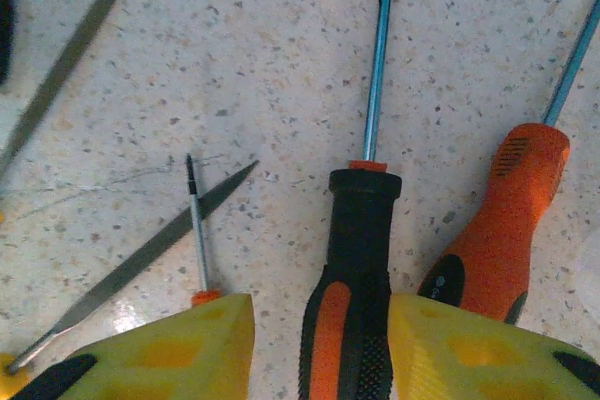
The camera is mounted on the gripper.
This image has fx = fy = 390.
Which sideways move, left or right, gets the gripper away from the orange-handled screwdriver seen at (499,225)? Left
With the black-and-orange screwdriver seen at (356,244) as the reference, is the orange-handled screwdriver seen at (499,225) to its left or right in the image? Right
